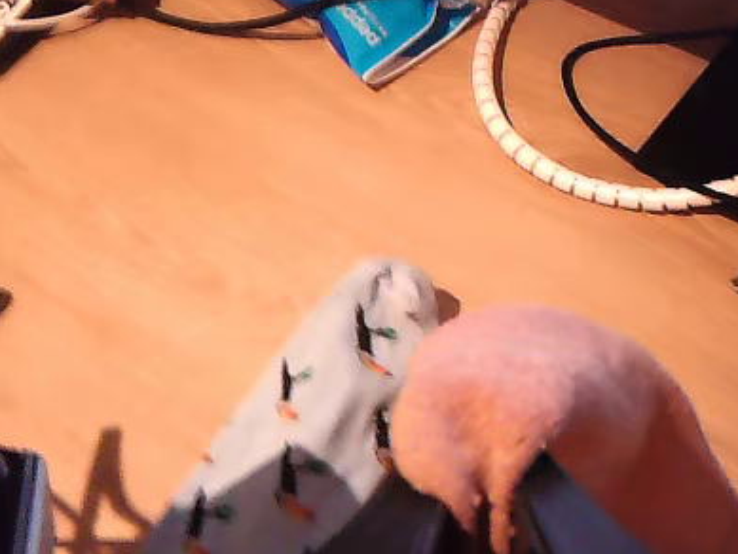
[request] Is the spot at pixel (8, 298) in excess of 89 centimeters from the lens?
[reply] nope
